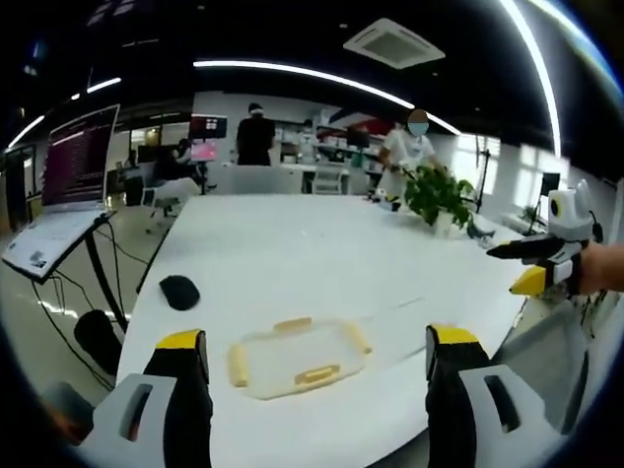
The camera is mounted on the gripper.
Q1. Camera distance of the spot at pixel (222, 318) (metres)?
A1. It's 0.309 metres away.

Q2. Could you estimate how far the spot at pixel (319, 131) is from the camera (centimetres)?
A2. Estimated at 499.9 centimetres.

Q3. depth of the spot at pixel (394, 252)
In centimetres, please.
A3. About 61.8 centimetres from the camera.

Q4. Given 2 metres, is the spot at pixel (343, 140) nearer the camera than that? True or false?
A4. False.

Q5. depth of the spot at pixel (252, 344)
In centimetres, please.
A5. Somewhere near 27.2 centimetres.

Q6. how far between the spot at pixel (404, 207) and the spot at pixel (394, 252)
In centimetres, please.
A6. Approximately 63.0 centimetres.

